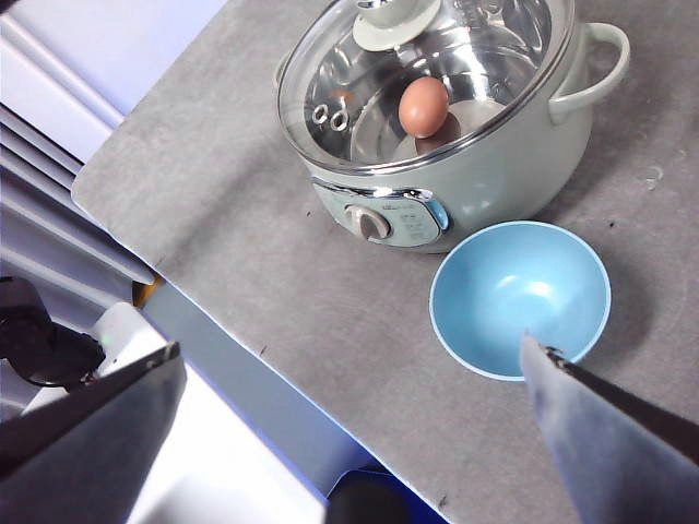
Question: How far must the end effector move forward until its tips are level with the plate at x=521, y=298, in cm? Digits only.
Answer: 23.6

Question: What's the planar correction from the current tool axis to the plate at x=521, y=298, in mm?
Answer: right 129 and down 96

